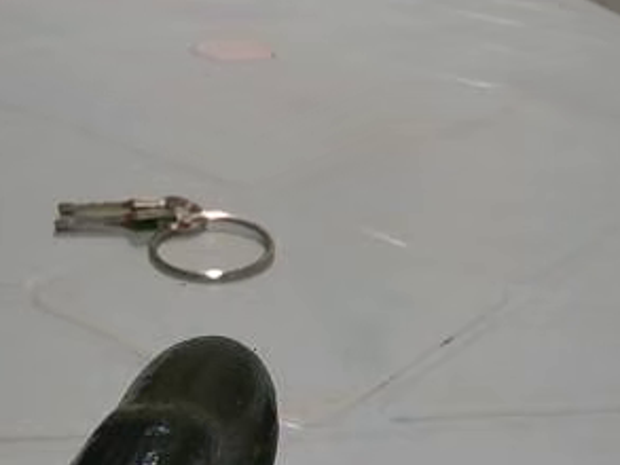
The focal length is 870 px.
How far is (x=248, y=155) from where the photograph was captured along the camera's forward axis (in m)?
0.37

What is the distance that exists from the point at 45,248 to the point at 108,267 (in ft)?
0.08

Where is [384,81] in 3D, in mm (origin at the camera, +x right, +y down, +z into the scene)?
(44, -88, 507)

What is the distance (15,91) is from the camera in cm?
41.7

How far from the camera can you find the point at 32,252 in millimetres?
276

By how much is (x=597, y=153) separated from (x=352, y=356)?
0.800ft

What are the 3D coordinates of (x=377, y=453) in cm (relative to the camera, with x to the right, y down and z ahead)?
(1.6, 5.4, 20.1)

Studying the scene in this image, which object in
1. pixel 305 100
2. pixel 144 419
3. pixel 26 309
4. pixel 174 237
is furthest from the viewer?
pixel 305 100

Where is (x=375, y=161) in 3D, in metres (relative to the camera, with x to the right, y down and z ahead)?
(0.030, -0.031, 0.380)

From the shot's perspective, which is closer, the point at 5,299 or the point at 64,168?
the point at 5,299

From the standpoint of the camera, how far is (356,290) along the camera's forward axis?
0.27m

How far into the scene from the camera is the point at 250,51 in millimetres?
532

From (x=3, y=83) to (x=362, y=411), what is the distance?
290mm

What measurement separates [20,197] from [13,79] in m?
0.14

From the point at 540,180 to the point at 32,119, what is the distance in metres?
0.22

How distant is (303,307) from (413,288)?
1.56 inches

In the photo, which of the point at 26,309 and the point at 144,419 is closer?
the point at 144,419

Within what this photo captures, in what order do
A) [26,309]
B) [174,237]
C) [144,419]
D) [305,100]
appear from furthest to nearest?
1. [305,100]
2. [174,237]
3. [26,309]
4. [144,419]

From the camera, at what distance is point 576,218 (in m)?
0.34

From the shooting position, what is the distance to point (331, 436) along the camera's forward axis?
205 mm

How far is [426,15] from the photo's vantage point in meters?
0.72

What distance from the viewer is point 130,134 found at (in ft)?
1.25
